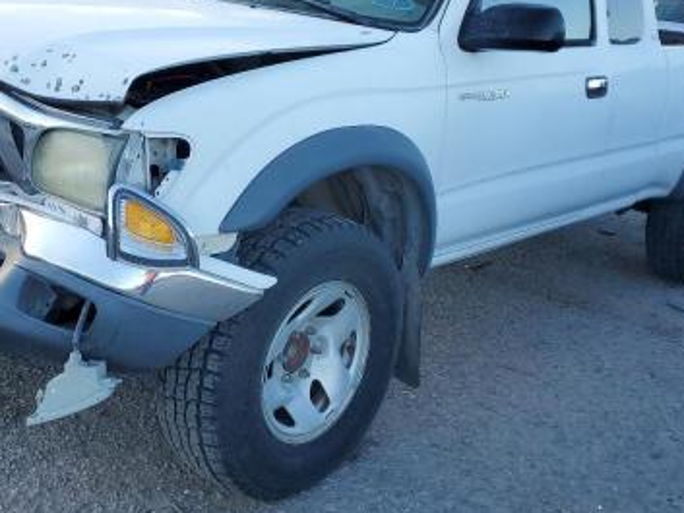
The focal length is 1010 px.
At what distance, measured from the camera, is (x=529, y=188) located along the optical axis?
4.04 metres

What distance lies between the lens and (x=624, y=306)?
5222 mm

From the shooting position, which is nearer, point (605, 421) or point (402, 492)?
point (402, 492)

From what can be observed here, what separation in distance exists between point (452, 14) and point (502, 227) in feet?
3.10

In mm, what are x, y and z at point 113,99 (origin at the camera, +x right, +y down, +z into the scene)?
(-550, -378, 2422)

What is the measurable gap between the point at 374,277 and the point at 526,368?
1461 millimetres

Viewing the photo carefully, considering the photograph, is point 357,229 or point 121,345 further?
point 357,229

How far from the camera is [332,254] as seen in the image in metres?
2.85

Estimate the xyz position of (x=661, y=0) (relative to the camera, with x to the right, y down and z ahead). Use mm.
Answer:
(4302, -3443, 13503)

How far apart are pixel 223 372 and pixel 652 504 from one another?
150cm

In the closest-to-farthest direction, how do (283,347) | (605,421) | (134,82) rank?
(134,82), (283,347), (605,421)

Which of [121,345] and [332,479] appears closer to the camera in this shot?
[121,345]

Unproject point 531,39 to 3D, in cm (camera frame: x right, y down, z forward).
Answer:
(65, -74, 343)

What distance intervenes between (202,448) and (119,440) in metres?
0.63

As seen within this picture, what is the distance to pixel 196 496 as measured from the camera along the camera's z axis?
9.89 feet

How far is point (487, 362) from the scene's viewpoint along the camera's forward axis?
428cm

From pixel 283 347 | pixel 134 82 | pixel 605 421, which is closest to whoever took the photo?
pixel 134 82

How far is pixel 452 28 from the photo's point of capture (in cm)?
344

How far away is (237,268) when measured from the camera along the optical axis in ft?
8.48

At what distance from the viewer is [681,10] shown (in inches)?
503

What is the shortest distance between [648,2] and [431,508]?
2.86m

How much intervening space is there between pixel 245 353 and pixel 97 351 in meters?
0.40

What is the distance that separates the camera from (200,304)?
98.9 inches
